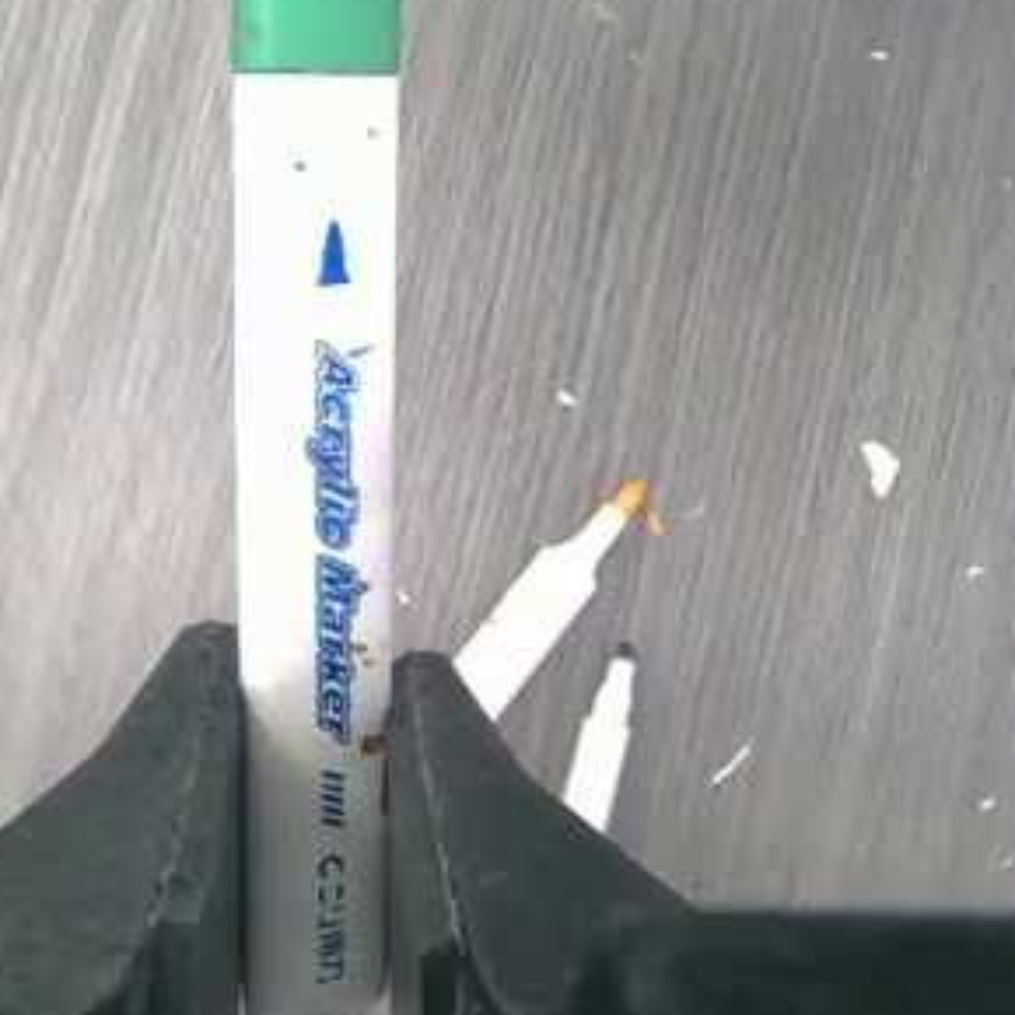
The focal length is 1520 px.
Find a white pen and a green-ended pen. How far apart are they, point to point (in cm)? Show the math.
White pen: at (537, 610), depth ≈ 28.4 cm
Green-ended pen: at (330, 866), depth ≈ 12.0 cm
Offset in the image plane ≈ 3.7 cm
Depth offset = 28.4 - 12.0 = 16.4 cm
Straight-line distance = √(offset in the image plane² + depth offset²) = √(3.7² + 16.4²) = 16.8 cm
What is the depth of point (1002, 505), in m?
0.296
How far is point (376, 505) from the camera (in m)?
0.118
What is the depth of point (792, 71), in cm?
30.1
